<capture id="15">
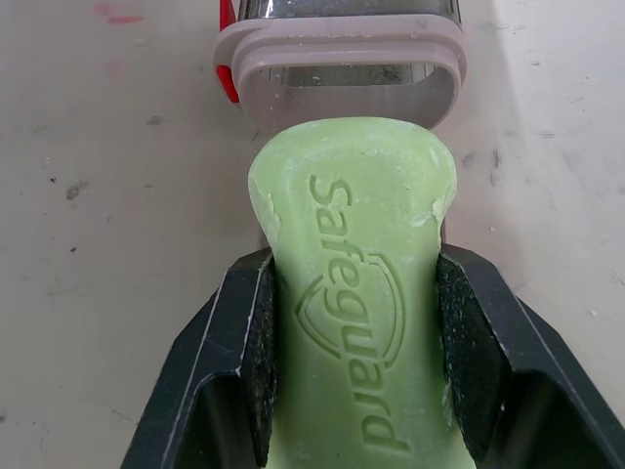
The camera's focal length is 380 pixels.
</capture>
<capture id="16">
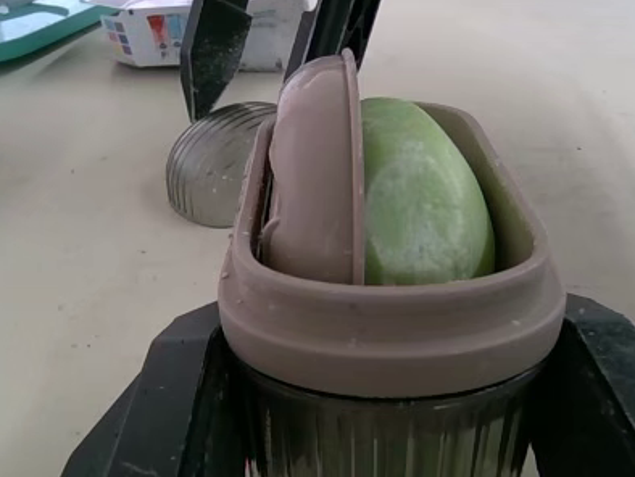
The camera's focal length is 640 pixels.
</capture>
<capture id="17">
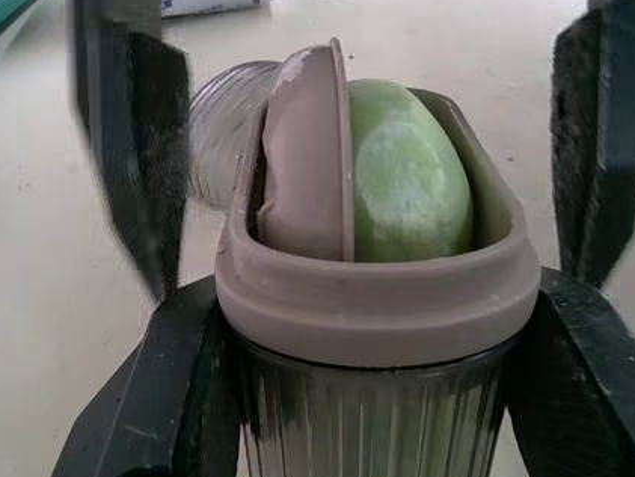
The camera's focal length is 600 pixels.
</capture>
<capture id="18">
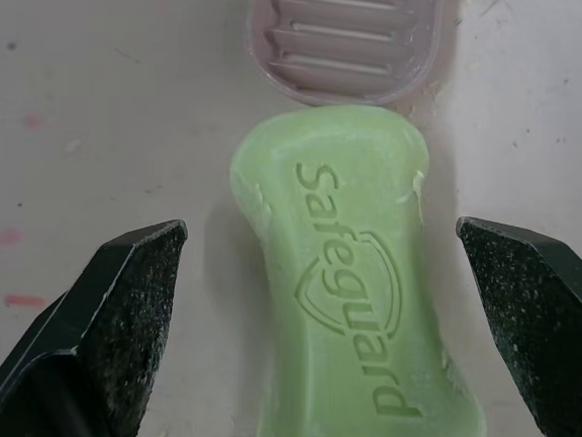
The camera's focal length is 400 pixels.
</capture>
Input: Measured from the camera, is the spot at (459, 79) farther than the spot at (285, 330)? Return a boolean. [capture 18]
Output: true
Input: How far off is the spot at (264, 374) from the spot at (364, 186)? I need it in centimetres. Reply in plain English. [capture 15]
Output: The vector from the spot at (364, 186) to the spot at (264, 374) has a length of 4.1 centimeters.
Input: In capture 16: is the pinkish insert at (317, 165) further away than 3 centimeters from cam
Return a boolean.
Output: true
